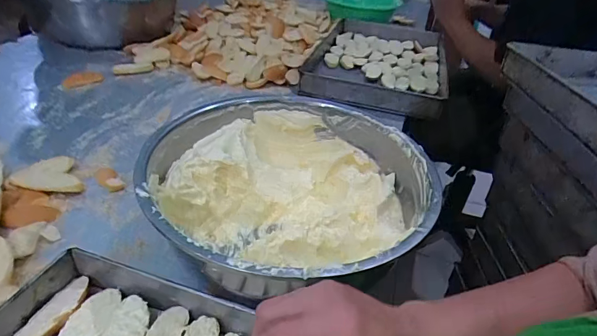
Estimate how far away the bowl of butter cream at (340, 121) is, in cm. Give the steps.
Opposite edges: (133, 186), (441, 186)
Real size ≈ 42.5 cm
Size in the image = 441 − 133 = 308 px
Focal length ≈ 390 px
Depth = focal length × real size ÷ size in the image = 390 × 42.5 ÷ 308 = 53.8 cm
